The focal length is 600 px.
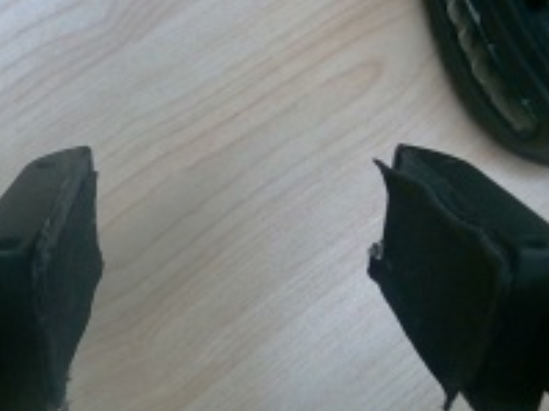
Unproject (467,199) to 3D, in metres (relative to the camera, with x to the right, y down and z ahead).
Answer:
(0.028, -0.001, 0.092)

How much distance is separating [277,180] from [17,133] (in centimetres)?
7.5

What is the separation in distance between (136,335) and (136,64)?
7.7cm

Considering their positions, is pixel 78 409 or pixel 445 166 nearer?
pixel 445 166

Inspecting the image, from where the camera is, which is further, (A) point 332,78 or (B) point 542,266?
(A) point 332,78

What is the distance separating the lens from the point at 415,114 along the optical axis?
0.184 m

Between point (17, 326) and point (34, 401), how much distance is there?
1.2 centimetres

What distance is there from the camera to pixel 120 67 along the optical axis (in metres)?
0.168

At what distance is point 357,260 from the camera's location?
6.97 inches

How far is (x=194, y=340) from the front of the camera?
166 mm

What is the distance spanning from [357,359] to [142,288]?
2.54 inches

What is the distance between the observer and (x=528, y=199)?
18.9 cm

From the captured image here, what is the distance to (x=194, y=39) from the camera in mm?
173

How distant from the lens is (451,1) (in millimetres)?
174

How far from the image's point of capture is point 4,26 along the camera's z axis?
0.162 m

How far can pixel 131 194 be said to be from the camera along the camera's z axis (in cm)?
16.6

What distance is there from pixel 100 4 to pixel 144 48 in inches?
0.71

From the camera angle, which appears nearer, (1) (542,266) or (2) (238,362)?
(1) (542,266)

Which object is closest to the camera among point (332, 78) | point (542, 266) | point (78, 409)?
point (542, 266)

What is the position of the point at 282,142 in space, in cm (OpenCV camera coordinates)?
(0.2, -1.8, 17.5)

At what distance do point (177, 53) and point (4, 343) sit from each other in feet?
0.378

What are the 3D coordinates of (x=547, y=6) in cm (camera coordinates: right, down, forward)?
(6.8, -5.0, 16.0)

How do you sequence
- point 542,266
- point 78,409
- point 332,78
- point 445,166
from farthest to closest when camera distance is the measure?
point 332,78, point 78,409, point 445,166, point 542,266
